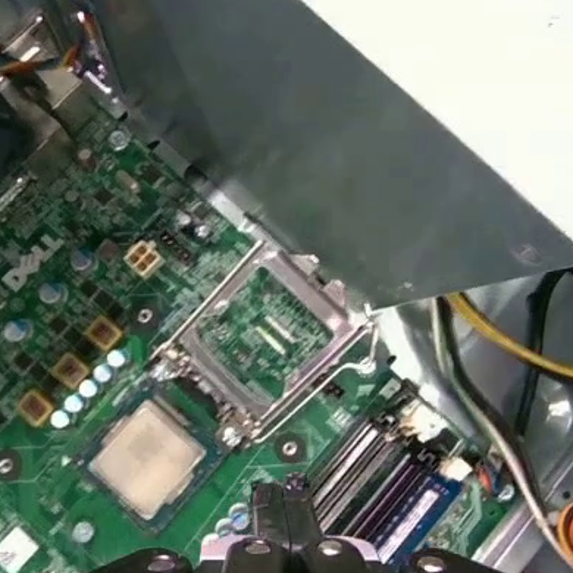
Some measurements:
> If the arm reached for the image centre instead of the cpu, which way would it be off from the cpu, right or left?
right
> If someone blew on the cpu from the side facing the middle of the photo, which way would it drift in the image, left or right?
left
